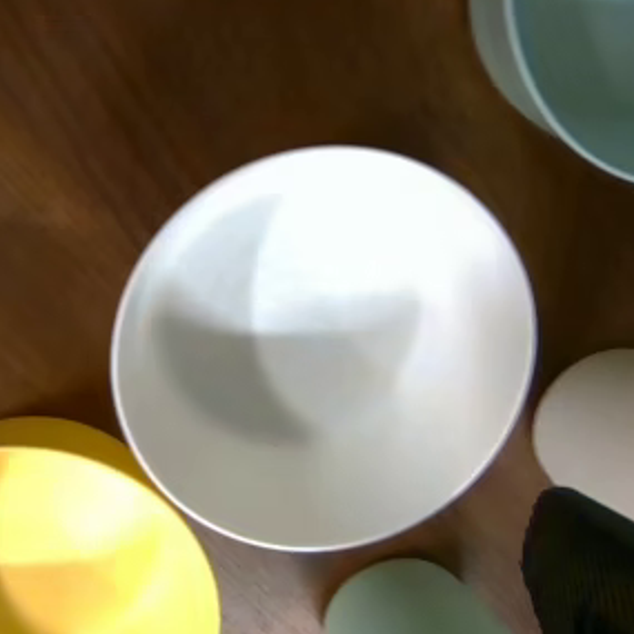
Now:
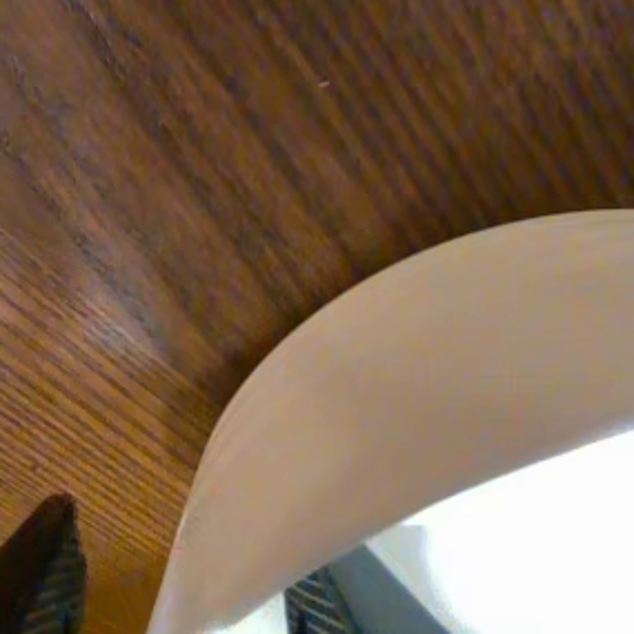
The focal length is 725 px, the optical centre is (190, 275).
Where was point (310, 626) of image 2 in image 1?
on the gripper
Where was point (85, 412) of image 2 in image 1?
[106, 274]
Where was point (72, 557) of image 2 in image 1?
on the gripper
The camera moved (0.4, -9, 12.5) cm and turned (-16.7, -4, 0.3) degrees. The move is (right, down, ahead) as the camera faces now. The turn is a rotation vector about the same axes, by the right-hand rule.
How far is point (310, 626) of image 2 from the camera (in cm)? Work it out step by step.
In image 1: it moves with the camera, so can't triangulate
Estimated depth ~ 7.9 cm
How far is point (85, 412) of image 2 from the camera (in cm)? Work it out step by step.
In image 1: (106, 274)
Lens distortion: small
Without the rotation = (106, 274) rotated by (16.7, 4, -0.3) degrees = (154, 57)
Parallax in y = 57 - 412 = -355 px
Pixels from centre = 57 - 275 = -218 px
Depth = (focal length * move down - pixels from centre * move ahead) / parallax = (725 * (-9) - (-218) * 12.5) / (-355) = (-6525 - (-2725)) / (-355) = -3800 / (-355) = 10.7 cm
